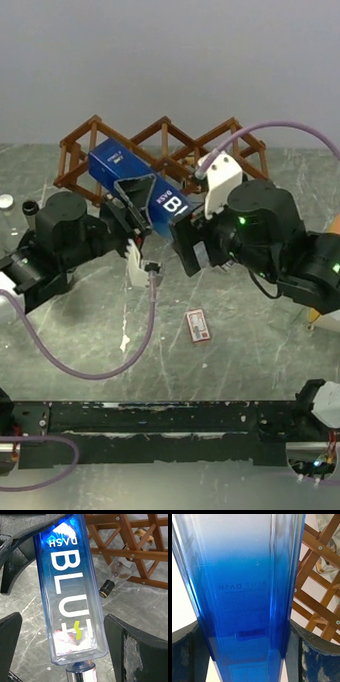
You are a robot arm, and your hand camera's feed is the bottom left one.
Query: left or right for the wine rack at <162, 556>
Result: right
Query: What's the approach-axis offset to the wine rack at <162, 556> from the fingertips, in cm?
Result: 19.2
